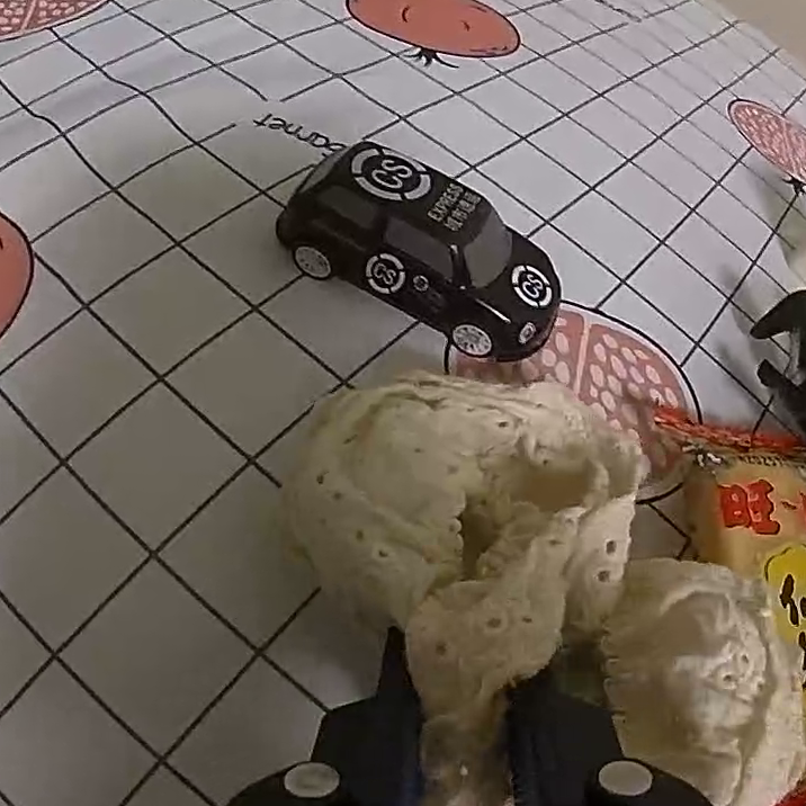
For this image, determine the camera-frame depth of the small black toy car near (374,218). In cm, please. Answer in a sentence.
From the lens, the small black toy car near (374,218) is about 14.8 centimeters away.
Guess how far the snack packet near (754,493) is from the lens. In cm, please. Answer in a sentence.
The distance from the camera to the snack packet near (754,493) is 14.8 centimeters.
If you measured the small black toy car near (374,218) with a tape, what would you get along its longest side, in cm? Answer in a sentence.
Measured along its longest side, the small black toy car near (374,218) is about 6.9 centimeters.
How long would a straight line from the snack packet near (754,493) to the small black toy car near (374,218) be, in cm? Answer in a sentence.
The estimated distance from the small black toy car near (374,218) to the snack packet near (754,493) is 10.7 centimeters.
